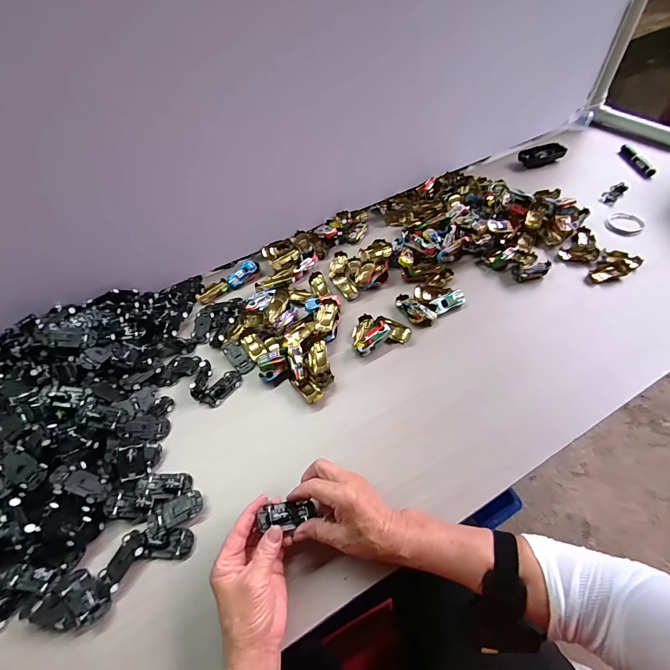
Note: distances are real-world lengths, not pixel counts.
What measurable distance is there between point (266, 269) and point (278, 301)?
111 millimetres

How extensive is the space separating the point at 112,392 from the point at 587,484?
1291 mm

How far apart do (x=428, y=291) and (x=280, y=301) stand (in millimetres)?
261

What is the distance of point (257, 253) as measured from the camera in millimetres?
717

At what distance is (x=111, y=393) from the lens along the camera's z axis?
1.662 ft

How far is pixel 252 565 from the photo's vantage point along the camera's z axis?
1.110ft

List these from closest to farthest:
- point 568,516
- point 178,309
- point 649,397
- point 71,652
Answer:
point 71,652
point 178,309
point 568,516
point 649,397

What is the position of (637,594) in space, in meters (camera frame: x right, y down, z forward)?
(0.240, 0.206, 0.274)

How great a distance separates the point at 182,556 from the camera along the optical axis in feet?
1.306

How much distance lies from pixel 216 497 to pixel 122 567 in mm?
116

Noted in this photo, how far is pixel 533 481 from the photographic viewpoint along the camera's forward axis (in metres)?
1.076

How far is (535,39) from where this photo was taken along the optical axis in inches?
33.69

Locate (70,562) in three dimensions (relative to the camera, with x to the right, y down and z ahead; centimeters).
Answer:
(-30.3, 26.0, 39.5)

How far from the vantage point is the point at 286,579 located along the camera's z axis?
0.384 meters

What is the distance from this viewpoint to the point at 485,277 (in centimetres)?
62.0

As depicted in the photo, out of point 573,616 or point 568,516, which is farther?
point 568,516

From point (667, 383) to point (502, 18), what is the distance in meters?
1.327

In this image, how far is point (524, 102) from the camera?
0.911 m

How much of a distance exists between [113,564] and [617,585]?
50.2 cm

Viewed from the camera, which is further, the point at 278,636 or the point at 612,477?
the point at 612,477

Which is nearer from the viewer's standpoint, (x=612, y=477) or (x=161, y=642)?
(x=161, y=642)

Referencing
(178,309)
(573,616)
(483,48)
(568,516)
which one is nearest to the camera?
(573,616)

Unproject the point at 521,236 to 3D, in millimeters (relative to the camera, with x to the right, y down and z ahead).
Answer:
(365, -192, 674)
